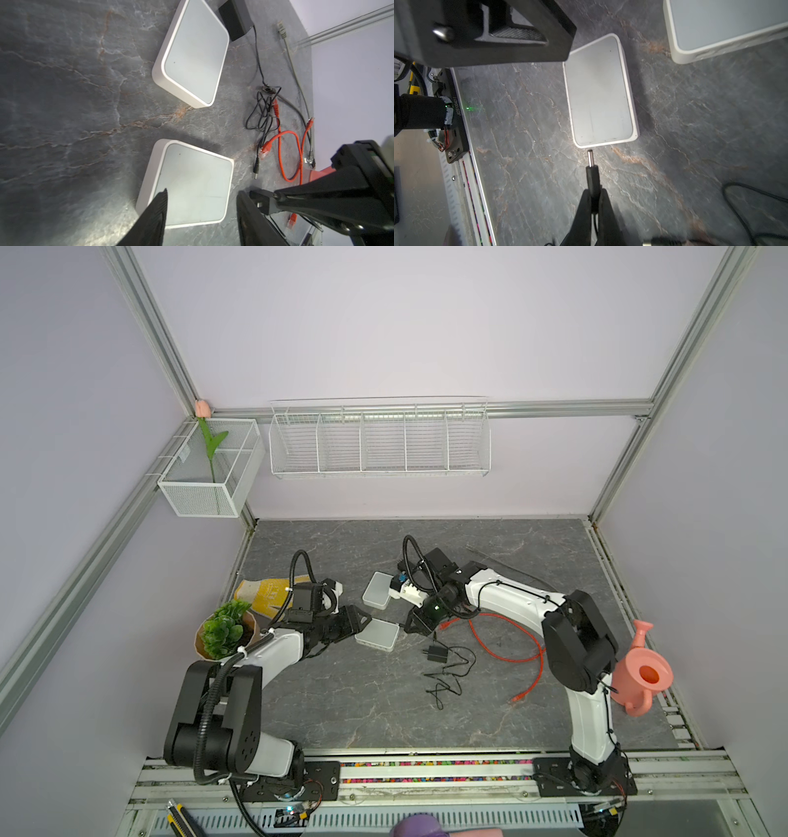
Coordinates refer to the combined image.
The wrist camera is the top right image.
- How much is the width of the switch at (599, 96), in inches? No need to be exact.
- 3 in.
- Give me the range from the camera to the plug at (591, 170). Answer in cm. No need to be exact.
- 9 cm.
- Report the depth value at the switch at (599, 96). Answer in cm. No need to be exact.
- 14 cm.
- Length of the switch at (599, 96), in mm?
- 105 mm.
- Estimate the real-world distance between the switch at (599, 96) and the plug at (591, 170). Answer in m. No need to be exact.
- 0.08 m.
